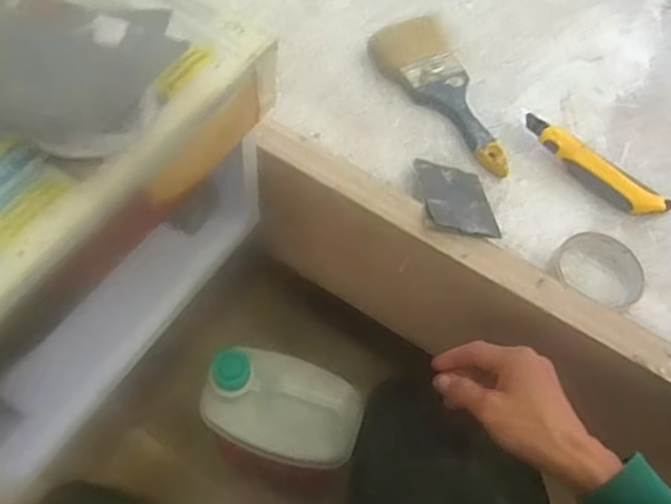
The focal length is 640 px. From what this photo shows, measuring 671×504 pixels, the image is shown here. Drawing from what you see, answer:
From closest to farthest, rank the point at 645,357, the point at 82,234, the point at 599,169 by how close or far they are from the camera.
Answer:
the point at 82,234
the point at 645,357
the point at 599,169

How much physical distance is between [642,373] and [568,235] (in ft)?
0.521

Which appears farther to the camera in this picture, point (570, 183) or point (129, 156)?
point (570, 183)

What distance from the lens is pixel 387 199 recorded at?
1.957 feet

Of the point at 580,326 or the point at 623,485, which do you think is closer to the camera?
the point at 623,485

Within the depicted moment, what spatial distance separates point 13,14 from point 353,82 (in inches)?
15.63

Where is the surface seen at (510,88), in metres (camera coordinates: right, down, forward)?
(0.203, -0.190, 0.743)

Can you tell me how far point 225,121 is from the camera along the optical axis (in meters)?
0.463

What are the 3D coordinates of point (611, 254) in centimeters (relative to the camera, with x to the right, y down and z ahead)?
(27.3, 0.2, 63.4)

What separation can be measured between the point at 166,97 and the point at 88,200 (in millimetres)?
88

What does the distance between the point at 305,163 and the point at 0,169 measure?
28.3 centimetres

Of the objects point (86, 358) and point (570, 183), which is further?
point (570, 183)

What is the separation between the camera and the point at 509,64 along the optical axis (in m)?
0.760

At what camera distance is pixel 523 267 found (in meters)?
0.576

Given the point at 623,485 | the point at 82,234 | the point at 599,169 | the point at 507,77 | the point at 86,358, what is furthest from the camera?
the point at 507,77

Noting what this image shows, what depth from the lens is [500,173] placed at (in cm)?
67.4

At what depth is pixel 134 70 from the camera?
377 millimetres

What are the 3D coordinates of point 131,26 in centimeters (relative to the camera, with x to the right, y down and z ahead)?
(-12.4, -13.7, 39.1)

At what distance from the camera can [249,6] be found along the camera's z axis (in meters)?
0.771

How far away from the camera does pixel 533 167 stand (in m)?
0.682

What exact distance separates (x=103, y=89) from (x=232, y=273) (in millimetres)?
572

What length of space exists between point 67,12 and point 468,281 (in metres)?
0.386

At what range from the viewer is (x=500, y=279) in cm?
56.9
